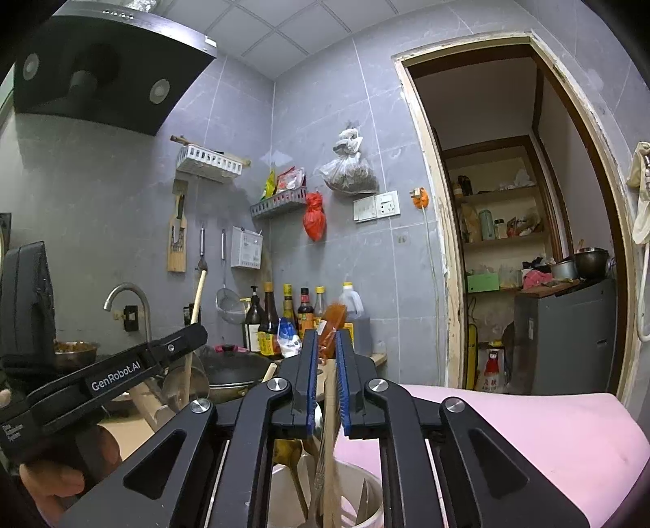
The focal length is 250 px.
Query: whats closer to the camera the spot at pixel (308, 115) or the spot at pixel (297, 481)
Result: spot at pixel (297, 481)
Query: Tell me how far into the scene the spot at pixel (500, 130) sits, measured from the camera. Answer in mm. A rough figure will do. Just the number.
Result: 1438
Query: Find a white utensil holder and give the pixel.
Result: (366, 483)
